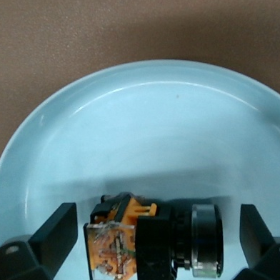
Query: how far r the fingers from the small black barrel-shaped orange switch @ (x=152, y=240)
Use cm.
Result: 3.4 centimetres.
